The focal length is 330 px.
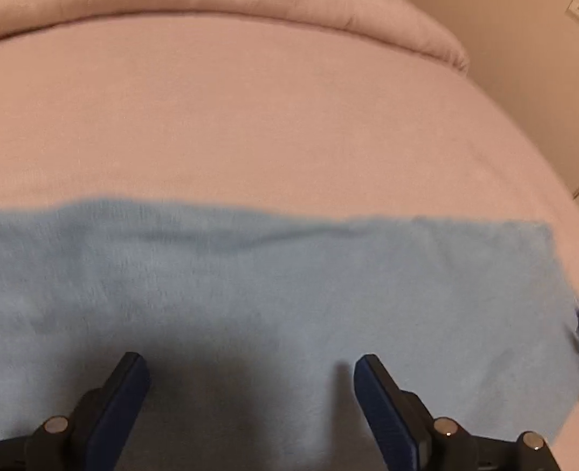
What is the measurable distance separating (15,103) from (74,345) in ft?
0.634

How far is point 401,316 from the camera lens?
15.0cm

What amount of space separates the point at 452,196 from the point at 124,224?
0.231 meters

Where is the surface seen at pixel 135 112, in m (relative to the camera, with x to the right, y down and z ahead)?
(-0.095, -0.081, 0.185)

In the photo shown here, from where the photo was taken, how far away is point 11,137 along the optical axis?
143 mm

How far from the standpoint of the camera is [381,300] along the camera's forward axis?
0.151 metres

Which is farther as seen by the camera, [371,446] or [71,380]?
[371,446]

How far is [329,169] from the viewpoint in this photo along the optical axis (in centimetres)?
20.2

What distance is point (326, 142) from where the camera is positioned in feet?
0.731

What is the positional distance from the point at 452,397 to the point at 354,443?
2.37 inches

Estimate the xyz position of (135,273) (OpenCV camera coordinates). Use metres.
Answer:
(-0.059, 0.014, 0.117)

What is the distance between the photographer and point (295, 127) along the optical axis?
8.74 inches

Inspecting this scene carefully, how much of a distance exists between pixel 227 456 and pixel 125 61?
0.281 metres

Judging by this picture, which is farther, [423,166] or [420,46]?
[420,46]

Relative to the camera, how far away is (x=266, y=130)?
0.686 feet

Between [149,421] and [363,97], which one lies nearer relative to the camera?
[149,421]

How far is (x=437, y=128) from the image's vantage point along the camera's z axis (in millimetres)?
321
